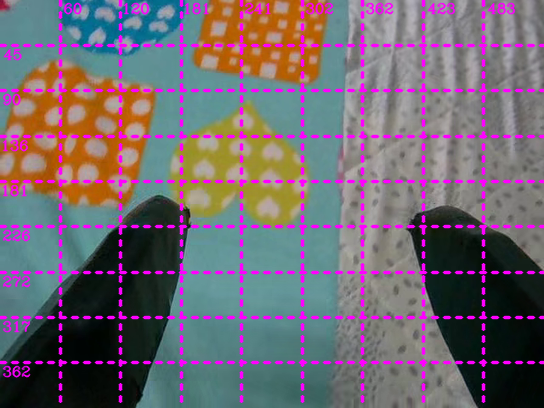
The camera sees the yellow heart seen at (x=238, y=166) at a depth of 0.324 metres.
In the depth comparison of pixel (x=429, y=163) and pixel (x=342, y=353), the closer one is pixel (x=342, y=353).
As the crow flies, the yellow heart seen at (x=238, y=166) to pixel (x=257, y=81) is 0.100 metres.
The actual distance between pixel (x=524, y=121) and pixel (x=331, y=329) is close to 0.313 metres.
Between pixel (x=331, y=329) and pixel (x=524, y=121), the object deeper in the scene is pixel (x=524, y=121).
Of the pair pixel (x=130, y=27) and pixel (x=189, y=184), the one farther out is pixel (x=130, y=27).
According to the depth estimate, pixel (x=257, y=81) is 0.360 metres from the camera.
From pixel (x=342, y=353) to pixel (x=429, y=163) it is 0.203 metres.
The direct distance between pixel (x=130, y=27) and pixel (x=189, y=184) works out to 0.198 metres.
